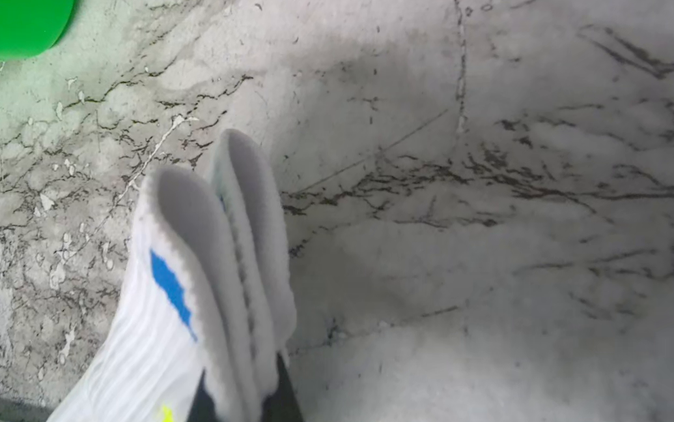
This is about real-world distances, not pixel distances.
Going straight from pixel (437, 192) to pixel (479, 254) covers 20 millimeters.
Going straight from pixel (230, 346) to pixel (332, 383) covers 86 millimeters.
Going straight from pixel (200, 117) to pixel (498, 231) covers 117 millimeters.
